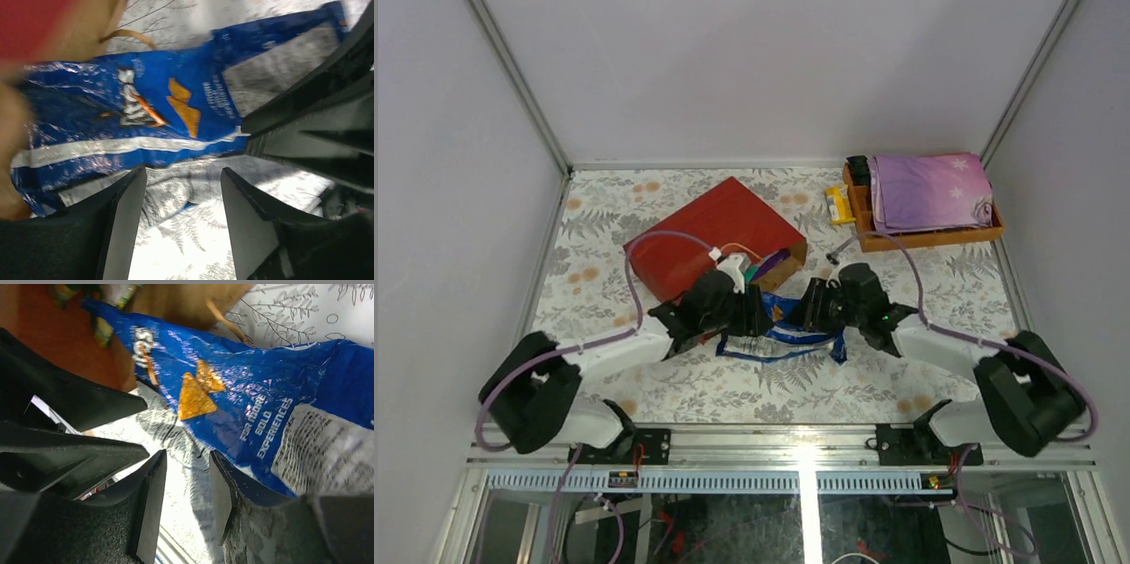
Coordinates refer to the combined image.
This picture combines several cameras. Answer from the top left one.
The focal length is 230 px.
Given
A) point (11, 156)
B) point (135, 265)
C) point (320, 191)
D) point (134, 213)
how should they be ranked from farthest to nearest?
point (320, 191)
point (135, 265)
point (11, 156)
point (134, 213)

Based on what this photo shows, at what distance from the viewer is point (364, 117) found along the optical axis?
0.421 feet

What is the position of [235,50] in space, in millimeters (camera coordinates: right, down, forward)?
(45, -88, 214)

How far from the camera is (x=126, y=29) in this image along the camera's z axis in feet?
0.631

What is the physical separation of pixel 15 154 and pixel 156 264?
0.159 meters

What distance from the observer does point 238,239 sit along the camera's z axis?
0.373ft

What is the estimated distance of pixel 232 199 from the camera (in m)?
0.130

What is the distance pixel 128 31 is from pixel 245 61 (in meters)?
0.110

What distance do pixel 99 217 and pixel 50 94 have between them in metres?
0.127

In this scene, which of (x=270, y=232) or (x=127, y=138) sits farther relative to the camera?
(x=127, y=138)

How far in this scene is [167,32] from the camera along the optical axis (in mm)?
212

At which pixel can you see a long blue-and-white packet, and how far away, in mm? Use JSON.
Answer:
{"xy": [175, 111], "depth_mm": 182}

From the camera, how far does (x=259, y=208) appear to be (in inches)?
3.26

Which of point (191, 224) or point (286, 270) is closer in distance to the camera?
point (286, 270)

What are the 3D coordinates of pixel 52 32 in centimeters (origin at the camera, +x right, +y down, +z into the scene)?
(-9.9, -8.1, 16.4)

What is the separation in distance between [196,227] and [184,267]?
0.142 feet

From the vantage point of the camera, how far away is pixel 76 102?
170 millimetres

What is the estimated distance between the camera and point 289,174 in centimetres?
32.0
